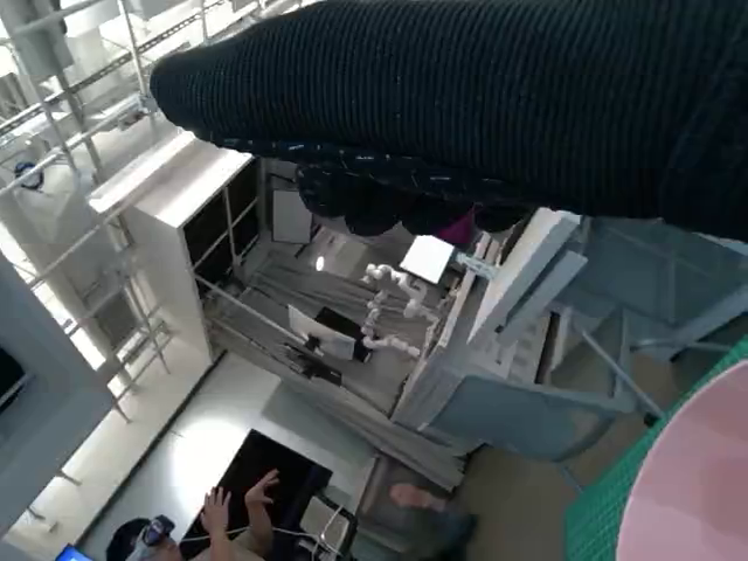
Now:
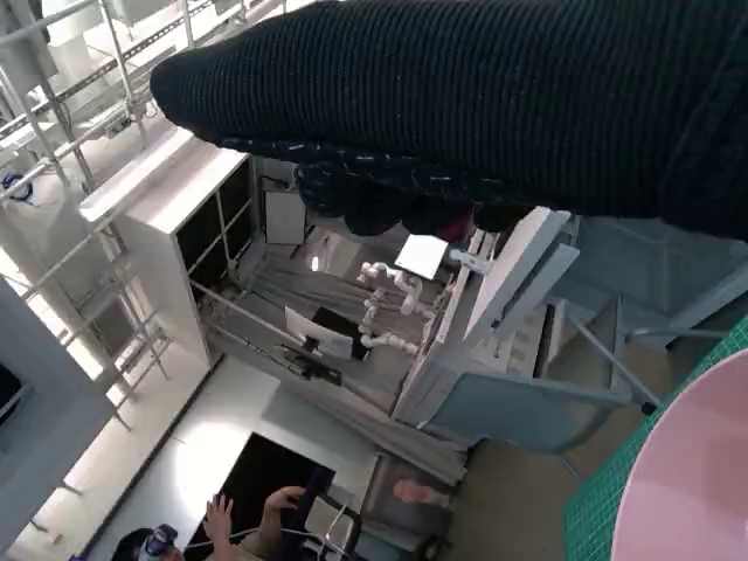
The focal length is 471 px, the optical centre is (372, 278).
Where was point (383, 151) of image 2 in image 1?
on the gripper
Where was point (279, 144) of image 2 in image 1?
on the gripper
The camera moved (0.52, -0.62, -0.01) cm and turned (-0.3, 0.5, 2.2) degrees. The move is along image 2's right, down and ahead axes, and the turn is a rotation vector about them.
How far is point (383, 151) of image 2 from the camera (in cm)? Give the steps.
Same point in image 1: it moves with the camera, so can't triangulate
Depth by eye ≈ 7.7 cm
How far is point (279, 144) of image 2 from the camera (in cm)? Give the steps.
Same point in image 1: it moves with the camera, so can't triangulate
Depth by eye ≈ 8.5 cm
